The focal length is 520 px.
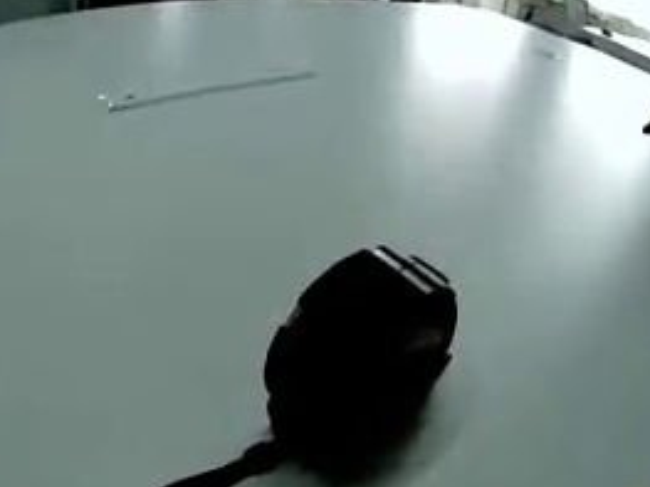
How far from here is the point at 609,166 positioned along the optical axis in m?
0.55

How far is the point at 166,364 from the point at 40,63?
1.746 feet

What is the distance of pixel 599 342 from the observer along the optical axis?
30.0cm

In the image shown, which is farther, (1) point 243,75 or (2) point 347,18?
(2) point 347,18

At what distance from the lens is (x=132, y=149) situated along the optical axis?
0.41 meters

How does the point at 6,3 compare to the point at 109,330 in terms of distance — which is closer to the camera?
the point at 109,330

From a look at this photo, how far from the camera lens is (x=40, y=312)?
0.26 metres

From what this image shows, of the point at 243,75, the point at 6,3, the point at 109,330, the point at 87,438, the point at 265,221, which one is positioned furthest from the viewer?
the point at 6,3

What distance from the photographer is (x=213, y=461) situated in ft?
0.68

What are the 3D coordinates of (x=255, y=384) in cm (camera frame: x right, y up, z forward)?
(-3.3, -6.8, 24.4)

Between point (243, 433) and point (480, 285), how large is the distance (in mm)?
185

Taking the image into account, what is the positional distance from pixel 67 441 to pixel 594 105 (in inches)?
33.68

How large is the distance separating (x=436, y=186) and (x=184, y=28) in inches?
21.04

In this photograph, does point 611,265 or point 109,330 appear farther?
point 611,265

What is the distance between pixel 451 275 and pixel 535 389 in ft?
0.32

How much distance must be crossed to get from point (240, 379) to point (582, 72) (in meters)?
1.01

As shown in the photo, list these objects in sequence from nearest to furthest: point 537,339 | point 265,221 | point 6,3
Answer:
point 537,339
point 265,221
point 6,3

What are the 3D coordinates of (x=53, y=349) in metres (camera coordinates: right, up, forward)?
(-0.139, -0.054, 0.238)

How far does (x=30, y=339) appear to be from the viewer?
239mm

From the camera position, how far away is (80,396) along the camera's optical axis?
219 mm

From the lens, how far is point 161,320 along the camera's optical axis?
0.27m

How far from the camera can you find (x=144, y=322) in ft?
0.87

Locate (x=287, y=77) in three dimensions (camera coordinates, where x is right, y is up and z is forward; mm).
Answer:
(-45, 199, 605)
